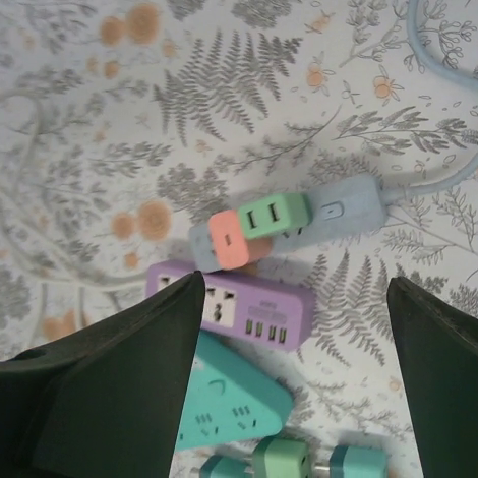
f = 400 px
Question: I need to know whether the white cloth at (x=278, y=123) is less than 390 millimeters from the hand's fingertips.
Answer: yes

Question: How should I move, left or right, to get my gripper in line with the teal strip at (x=227, y=402)? Use a full sentence.
Answer: The teal strip at (x=227, y=402) lies to the gripper's left.

Question: How far from the tips of my gripper is the purple strip at (x=237, y=308)? Use a full sentence.
Answer: The gap from the gripper tips to the purple strip at (x=237, y=308) is around 209 millimeters.

Question: How far ahead along the tool axis is the teal strip at (x=227, y=402) from the TCP? Use a full sentence.
Answer: Looking down the gripper's axis, the fingertips are behind the teal strip at (x=227, y=402) by 30 millimeters.

